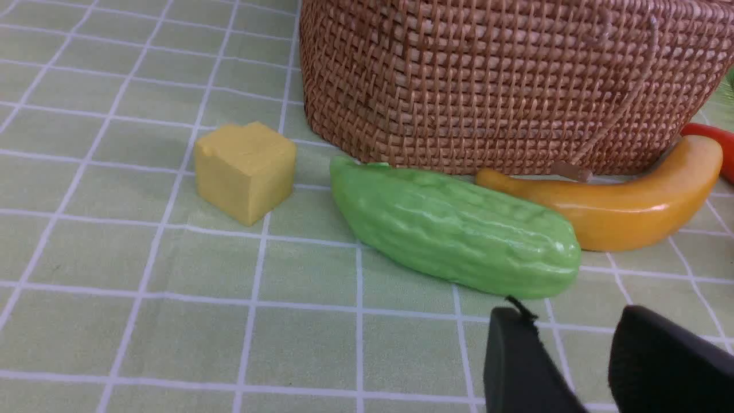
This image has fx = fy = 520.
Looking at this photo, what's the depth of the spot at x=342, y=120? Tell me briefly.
Close to 29.7 cm.
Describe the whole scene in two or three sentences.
A woven brown basket stands on a green surface marked with a grid of pale lines. In front of it are a yellow block, a green vegetable-like object and a curved orange one, with part of something red at the right edge. Dark gripper fingers reach in from the bottom right.
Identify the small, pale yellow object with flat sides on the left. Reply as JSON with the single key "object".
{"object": "yellow block"}
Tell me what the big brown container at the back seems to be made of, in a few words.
Woven wicker or a similar fiber
